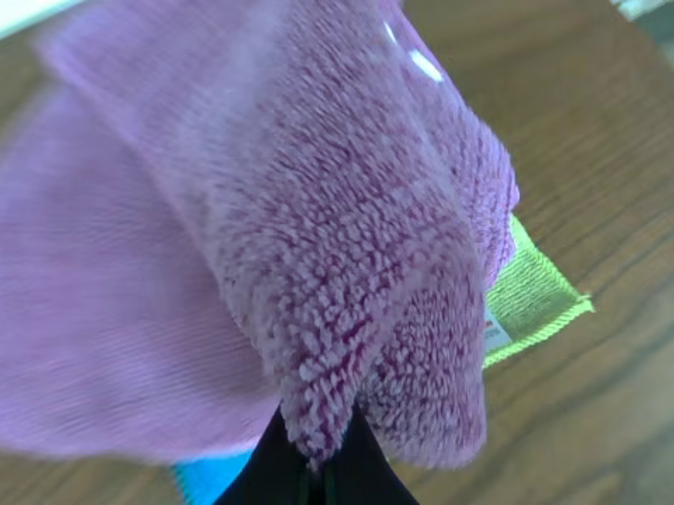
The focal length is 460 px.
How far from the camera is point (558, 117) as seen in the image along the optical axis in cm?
23.2

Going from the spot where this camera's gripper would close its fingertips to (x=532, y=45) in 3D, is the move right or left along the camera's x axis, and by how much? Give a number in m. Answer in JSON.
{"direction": "right", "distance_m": 0.107}

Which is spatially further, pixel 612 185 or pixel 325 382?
pixel 612 185

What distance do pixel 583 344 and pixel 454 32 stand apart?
0.549ft

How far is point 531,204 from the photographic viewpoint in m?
0.220

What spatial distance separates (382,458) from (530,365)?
159 mm

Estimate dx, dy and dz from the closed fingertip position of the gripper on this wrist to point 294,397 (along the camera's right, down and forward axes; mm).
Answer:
(-3, -9, -16)

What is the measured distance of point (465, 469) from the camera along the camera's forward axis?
0.190 meters

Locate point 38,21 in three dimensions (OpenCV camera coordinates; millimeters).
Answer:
(-162, -126, 237)

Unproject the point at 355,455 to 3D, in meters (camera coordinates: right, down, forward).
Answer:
(0.003, 0.028, 0.064)

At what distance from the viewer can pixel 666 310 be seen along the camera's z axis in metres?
0.210

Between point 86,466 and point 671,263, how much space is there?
0.273m

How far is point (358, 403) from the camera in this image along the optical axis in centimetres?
8.9

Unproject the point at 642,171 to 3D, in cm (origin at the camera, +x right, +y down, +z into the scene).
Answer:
(14.8, -3.9, 22.6)

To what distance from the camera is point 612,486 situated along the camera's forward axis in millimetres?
191

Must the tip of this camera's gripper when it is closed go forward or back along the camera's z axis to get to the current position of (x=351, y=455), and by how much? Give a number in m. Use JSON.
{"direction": "back", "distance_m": 0.031}

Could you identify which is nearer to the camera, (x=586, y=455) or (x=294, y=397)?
(x=294, y=397)

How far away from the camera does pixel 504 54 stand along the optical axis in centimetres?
24.0

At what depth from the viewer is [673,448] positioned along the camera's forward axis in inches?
7.69

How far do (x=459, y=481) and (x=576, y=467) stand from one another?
49 millimetres

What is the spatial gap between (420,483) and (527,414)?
0.054 m

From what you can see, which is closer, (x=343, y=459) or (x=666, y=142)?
(x=343, y=459)

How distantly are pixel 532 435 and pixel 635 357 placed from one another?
58 millimetres

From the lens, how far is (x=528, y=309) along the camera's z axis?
7.87 inches

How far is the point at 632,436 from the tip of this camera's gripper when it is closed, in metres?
0.169

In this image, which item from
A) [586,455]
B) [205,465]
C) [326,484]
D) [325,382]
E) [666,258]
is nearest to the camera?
[326,484]

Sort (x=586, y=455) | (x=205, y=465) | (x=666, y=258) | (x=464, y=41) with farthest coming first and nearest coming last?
(x=464, y=41)
(x=666, y=258)
(x=586, y=455)
(x=205, y=465)
